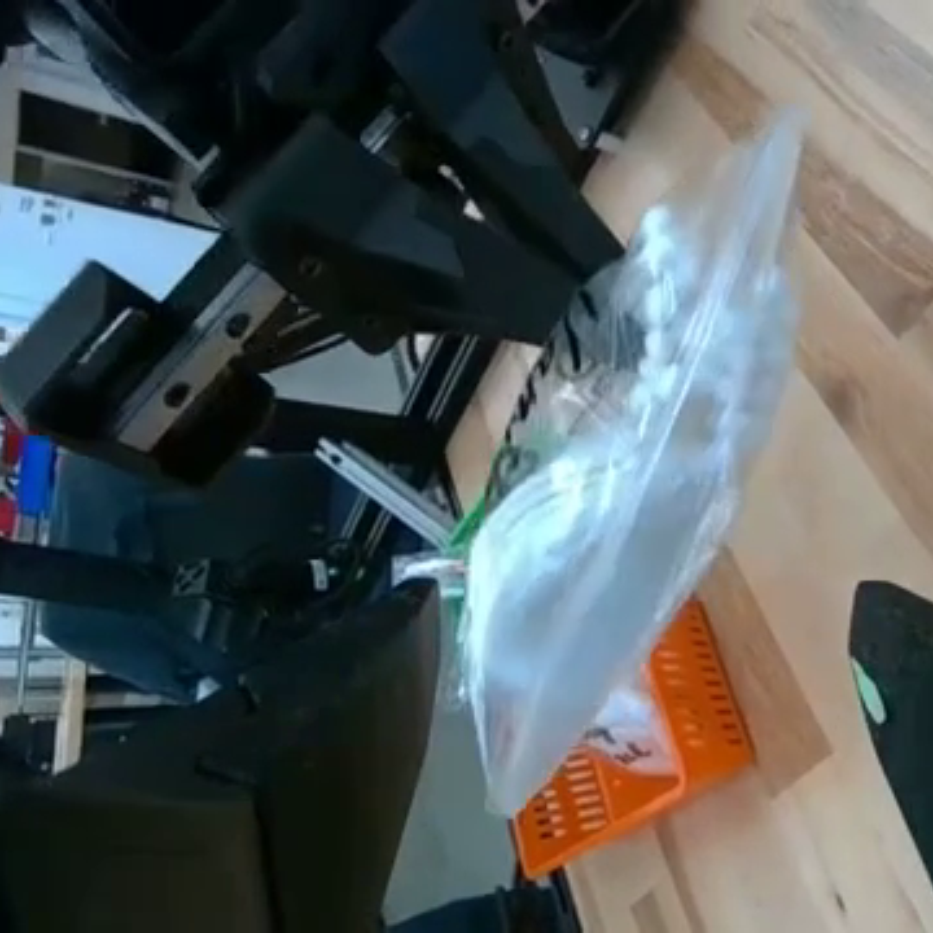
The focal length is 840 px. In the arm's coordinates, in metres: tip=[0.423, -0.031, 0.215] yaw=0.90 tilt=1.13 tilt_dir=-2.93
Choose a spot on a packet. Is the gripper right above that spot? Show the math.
Packet: pixel (644, 444)
Going straight down, the gripper lands at: (649, 612)
Error right in the picture: about 0.011 m
Error up in the picture: about 0.019 m
Picture right, in the arm's axes = (cos(yaw), sin(yaw)) = (cos(0.90), sin(0.90)) = (0.622, 0.783)
Picture up, in the arm's axes = (-sin(yaw), cos(yaw)) = (-0.783, 0.622)
Move = error right * picture right + error up * picture up = 0.011 * (0.622, 0.783) + 0.019 * (-0.783, 0.622) = (-0.008, 0.020) m
Target = tip + move = (0.423, -0.031) + (-0.008, 0.020) = (0.415, -0.011) m
Distance to move = sqrt((-0.008)^2 + 0.020^2) = 0.022 m
Lined up (within 0.02 m)? 0.022 >= 0.02, so no
